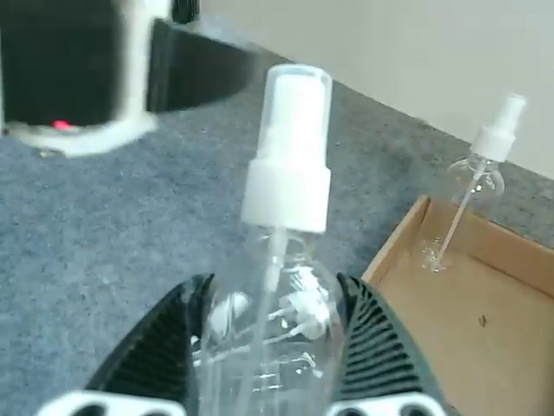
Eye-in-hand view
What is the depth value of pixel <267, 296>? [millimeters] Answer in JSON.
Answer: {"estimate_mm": 105}
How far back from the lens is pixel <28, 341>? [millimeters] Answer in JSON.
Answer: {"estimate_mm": 263}
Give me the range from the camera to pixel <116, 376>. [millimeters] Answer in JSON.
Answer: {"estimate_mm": 78}
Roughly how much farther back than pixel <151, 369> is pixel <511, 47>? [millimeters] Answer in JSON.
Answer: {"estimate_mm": 308}
